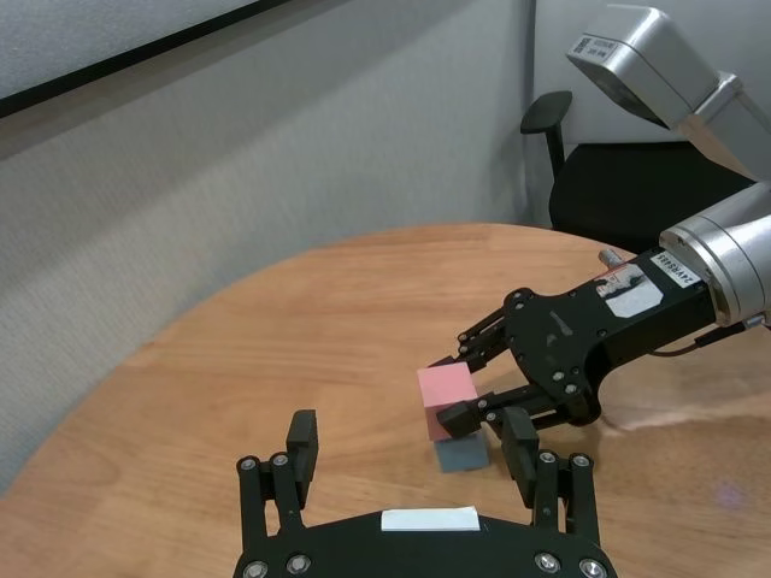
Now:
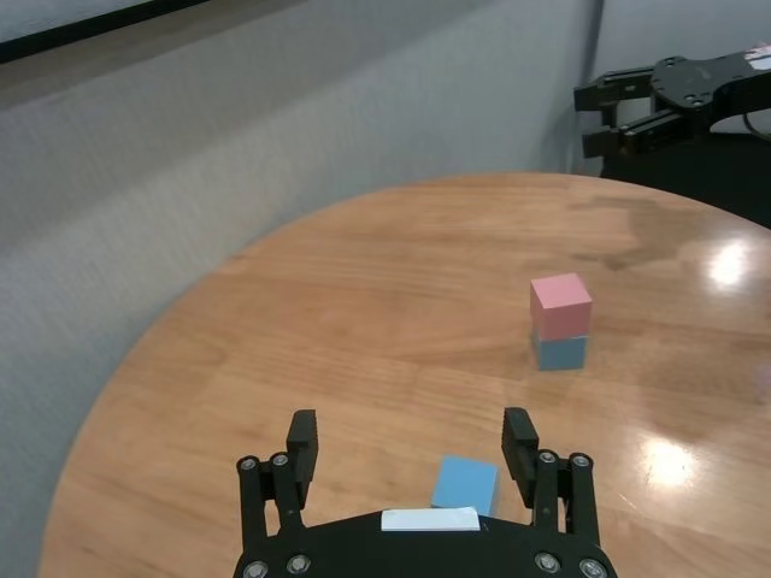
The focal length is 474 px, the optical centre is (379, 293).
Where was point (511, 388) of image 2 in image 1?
[411, 498]
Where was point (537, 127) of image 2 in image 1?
[482, 153]
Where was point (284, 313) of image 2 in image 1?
[187, 413]
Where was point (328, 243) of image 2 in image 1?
[241, 323]
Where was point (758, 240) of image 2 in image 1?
hidden
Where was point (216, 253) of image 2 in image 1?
[124, 344]
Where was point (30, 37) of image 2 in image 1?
out of view
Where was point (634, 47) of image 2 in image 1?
[570, 66]
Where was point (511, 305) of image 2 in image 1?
[420, 389]
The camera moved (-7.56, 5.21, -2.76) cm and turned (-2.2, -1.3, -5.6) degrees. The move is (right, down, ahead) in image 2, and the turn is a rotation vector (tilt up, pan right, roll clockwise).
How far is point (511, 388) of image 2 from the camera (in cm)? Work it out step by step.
In image 1: (411, 498)
Lens distortion: small
With the camera's turn undone = (411, 498) rotated by (2.2, 1.3, 5.6) degrees = (402, 480)
Shift in x = 402 - 511 = -109 px
Pixels from centre = 402 - 379 = 23 px
Depth = (focal length × move right - pixels from centre × move ahead) / shift = (474 × (-7.56) - 23 × (-2.76)) / (-109) = (-3583.44 - (-63.48)) / (-109) = -3519.96 / (-109) = 32.3 cm
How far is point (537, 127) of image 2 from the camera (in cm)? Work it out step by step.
In image 1: (482, 153)
Lens distortion: small
With the camera's turn undone = (482, 153) rotated by (2.2, 1.3, 5.6) degrees = (509, 144)
Shift in x = 509 - 537 = -28 px
Pixels from centre = 509 - 379 = 130 px
Depth = (focal length × move right - pixels from centre × move ahead) / shift = (474 × (-7.56) - 130 × (-2.76)) / (-28) = (-3583.44 - (-358.8)) / (-28) = -3224.64 / (-28) = 115.2 cm
